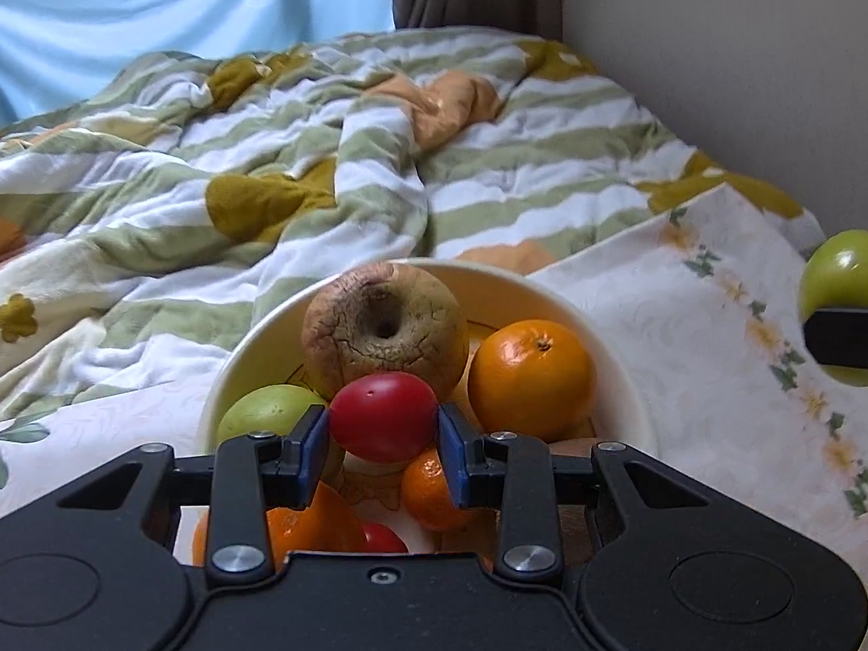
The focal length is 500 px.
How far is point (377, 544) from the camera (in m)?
0.164
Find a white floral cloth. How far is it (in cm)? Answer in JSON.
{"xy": [715, 319], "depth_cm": 26.1}
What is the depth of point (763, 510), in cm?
18.3
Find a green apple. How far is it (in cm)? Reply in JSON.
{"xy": [268, 412], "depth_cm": 18.4}
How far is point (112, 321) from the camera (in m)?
0.529
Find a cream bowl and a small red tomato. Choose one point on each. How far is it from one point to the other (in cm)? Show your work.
Cream bowl: pixel (615, 394), depth: about 20.7 cm
Small red tomato: pixel (384, 415), depth: about 13.3 cm
Offset in the image plane: about 10.6 cm
Depth offset = 20.7 - 13.3 = 7.4 cm
Straight-line distance = sqrt(offset in the image plane^2 + depth offset^2) = sqrt(10.6^2 + 7.4^2) = 12.9 cm
